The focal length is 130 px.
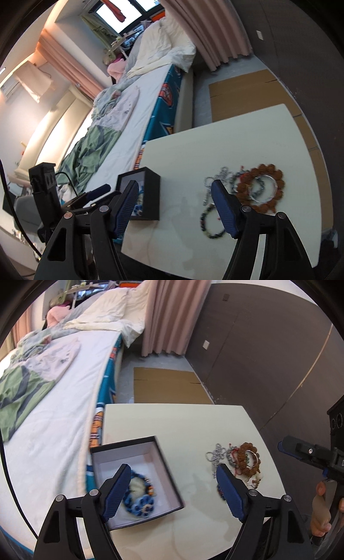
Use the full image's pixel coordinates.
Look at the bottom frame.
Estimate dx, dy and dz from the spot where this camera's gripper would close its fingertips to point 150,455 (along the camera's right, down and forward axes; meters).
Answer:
(-0.039, 0.011, 0.097)

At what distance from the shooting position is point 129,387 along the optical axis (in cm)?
100.9

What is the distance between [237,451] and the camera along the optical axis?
298mm

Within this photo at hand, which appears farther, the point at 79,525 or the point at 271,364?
the point at 271,364

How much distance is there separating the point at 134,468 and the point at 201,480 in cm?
12.7

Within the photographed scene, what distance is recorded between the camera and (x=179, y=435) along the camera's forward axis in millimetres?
289

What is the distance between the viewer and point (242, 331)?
0.686 meters

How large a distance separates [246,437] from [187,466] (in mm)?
213

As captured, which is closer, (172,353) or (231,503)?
(231,503)

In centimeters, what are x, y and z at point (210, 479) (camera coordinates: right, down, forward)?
(7.6, 9.8, 24.4)

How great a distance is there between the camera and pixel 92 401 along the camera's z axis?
27.9 cm

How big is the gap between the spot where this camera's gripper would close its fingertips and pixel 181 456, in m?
0.132

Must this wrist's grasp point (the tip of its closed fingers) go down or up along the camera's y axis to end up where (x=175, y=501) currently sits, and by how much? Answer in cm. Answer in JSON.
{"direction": "down", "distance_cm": 6.7}

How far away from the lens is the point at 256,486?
249mm

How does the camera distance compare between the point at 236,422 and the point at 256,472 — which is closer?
the point at 256,472

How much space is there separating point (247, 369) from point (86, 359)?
945mm

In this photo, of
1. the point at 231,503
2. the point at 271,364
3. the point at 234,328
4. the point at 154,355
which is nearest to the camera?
the point at 231,503

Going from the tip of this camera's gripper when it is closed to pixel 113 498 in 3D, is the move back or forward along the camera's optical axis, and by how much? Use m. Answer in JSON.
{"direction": "back", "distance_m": 0.059}

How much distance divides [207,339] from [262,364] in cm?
76.2

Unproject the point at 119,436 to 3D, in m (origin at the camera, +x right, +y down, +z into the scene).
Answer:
(-0.107, 0.013, 0.248)

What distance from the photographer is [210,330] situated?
3.424 feet

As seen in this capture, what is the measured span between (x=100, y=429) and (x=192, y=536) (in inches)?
10.75

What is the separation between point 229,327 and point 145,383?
2.961ft

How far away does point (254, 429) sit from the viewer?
371 millimetres

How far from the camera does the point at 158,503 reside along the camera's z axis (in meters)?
0.191

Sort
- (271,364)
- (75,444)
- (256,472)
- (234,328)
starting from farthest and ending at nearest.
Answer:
(234,328), (271,364), (256,472), (75,444)

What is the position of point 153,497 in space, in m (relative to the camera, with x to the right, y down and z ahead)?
(-0.032, 0.110, 0.194)
